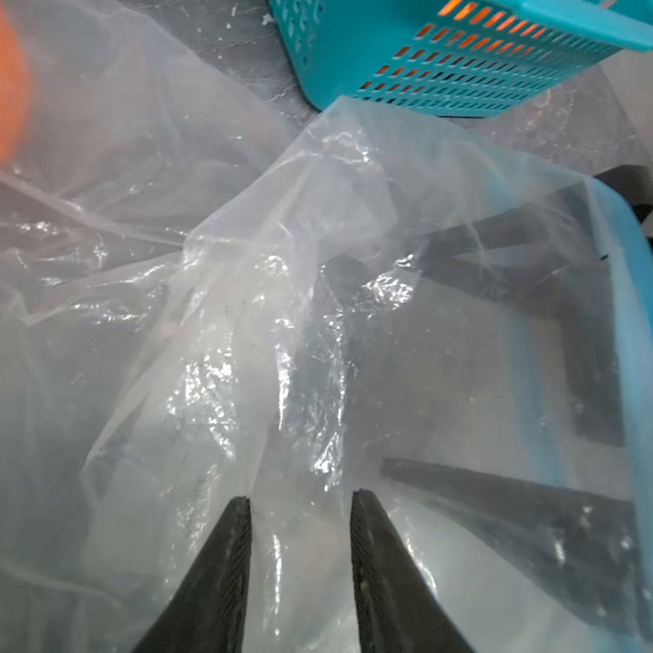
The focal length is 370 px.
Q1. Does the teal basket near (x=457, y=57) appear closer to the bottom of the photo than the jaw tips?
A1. no

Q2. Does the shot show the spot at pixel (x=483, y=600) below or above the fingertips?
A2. below

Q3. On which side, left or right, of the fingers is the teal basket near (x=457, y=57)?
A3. right

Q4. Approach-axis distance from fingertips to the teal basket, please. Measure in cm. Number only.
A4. 16.6

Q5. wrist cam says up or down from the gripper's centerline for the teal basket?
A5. up

